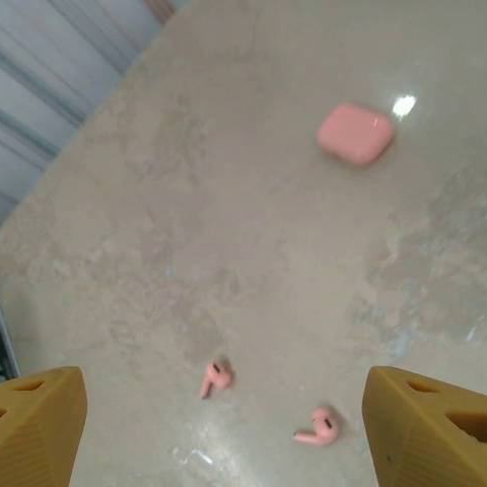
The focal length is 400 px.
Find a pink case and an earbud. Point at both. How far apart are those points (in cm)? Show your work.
Pink case: pixel (353, 132), depth: about 32.8 cm
Earbud: pixel (327, 428), depth: about 26.4 cm
Offset across the image: about 21.7 cm
Depth offset = 32.8 - 26.4 = 6.4 cm
Total distance = sqrt(offset across the image^2 + depth offset^2) = sqrt(21.7^2 + 6.4^2) = 22.6 cm
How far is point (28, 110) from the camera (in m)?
0.62
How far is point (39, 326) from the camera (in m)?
0.48
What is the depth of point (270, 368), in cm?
30.7
